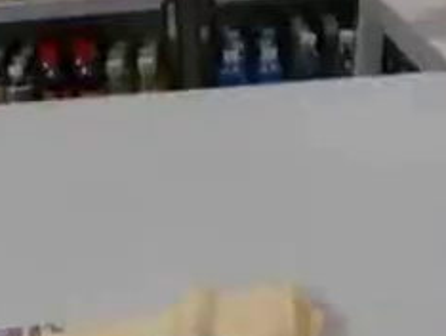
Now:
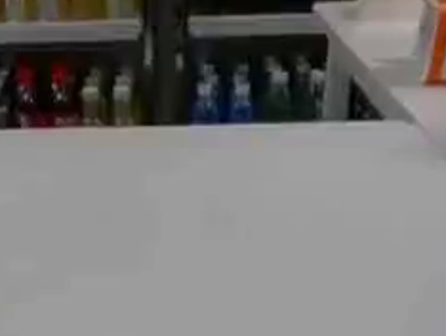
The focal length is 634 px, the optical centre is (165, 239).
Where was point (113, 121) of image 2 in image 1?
[138, 91]
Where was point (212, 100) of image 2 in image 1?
[239, 66]
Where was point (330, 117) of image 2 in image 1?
[364, 73]
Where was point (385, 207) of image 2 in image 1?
[434, 159]
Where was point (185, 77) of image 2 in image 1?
[211, 45]
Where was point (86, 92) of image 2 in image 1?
[111, 66]
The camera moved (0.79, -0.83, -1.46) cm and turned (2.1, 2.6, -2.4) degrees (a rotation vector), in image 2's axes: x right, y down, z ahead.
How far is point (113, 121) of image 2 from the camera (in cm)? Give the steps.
Match in image 1: (138, 91)
Lens distortion: small
With the camera's turn undone = (138, 91) rotated by (-2.1, -2.6, 2.4) degrees = (115, 113)
Disparity in y = 113 - 121 = -8 px, too small to triangulate
Estimated depth ≈ 142.7 cm
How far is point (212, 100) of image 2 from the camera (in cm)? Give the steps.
Match in image 1: (239, 66)
Lens distortion: small
With the camera's turn undone = (239, 66) rotated by (-2.1, -2.6, 2.4) degrees = (216, 94)
Disparity in y = 94 - 100 = -6 px, too small to triangulate
Estimated depth ≈ 137.8 cm
